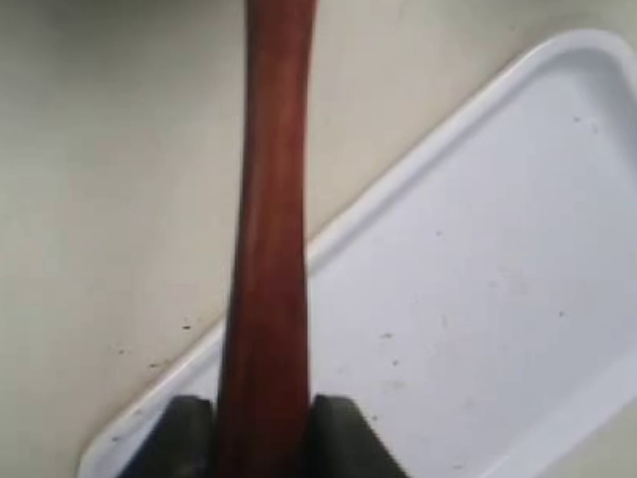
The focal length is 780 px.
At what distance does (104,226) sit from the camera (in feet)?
0.82

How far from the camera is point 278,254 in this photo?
0.10m

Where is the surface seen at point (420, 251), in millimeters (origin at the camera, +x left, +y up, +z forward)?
(-39, -5, 300)

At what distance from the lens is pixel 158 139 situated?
24.2cm

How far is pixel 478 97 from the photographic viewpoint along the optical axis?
267mm

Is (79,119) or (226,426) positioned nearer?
(226,426)

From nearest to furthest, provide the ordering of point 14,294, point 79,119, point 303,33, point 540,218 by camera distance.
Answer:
point 303,33, point 79,119, point 14,294, point 540,218

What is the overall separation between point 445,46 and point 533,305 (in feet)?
0.42

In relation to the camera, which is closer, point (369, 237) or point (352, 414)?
point (352, 414)

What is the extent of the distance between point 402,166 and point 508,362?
0.408 ft

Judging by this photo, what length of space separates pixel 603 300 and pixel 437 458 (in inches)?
4.06

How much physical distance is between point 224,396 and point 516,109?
8.20 inches

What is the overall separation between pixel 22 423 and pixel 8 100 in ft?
0.40

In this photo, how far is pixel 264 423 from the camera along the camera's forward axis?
10.3 centimetres

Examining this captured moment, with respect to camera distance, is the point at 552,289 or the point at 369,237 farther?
the point at 552,289

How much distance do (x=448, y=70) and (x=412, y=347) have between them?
0.384 ft

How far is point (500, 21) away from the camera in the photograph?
10.42 inches

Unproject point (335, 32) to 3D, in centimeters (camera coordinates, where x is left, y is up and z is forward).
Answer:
(-0.5, 6.5, 24.5)

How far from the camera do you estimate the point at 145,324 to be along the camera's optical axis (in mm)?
274

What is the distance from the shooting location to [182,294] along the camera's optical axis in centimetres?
27.3

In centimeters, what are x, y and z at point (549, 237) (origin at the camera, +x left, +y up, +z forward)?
(-9.2, 0.1, 32.0)

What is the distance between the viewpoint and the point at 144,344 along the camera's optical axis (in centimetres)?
27.8

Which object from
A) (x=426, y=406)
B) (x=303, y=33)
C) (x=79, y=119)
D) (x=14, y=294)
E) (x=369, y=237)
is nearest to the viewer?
(x=303, y=33)
